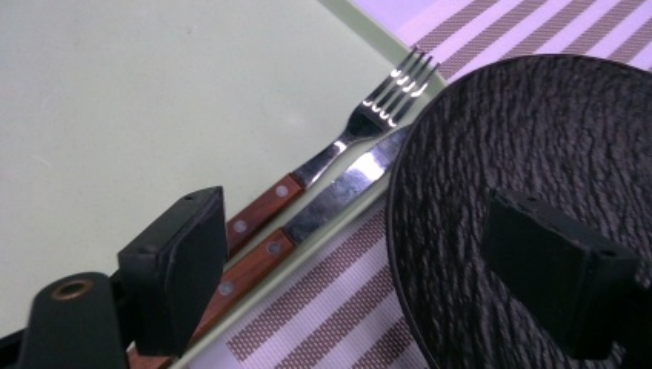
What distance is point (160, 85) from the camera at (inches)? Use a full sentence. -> From the viewpoint of this photo, point (160, 85) is 8.0 inches away.
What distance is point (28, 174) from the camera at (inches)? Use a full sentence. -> From the viewpoint of this photo, point (28, 174) is 7.2 inches away.
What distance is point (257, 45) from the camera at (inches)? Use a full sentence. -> From the viewpoint of this photo, point (257, 45) is 8.5 inches away.
